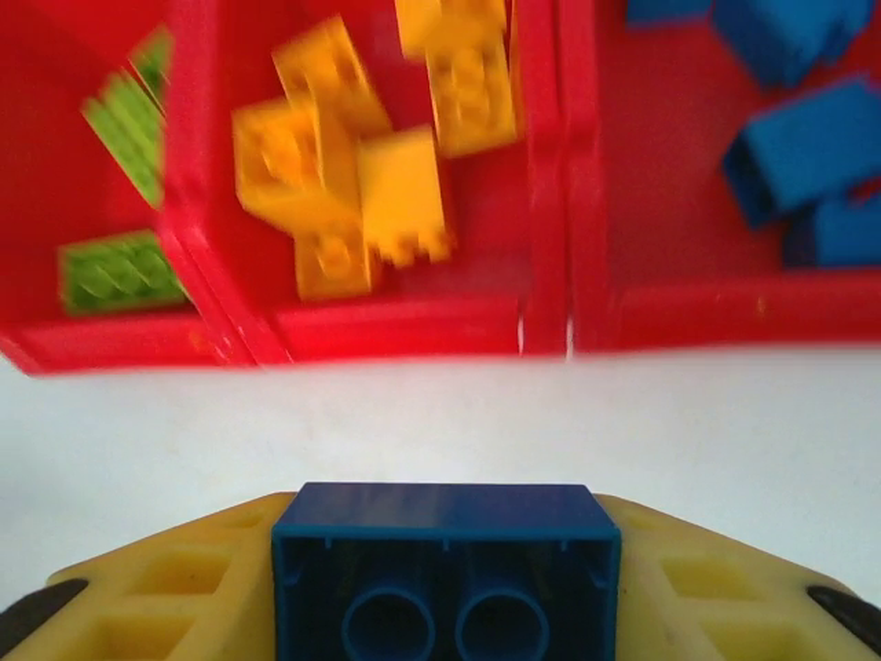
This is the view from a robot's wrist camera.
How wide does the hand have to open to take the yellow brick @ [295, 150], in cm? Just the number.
4.3
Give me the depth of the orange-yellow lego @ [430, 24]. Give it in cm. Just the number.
20.2
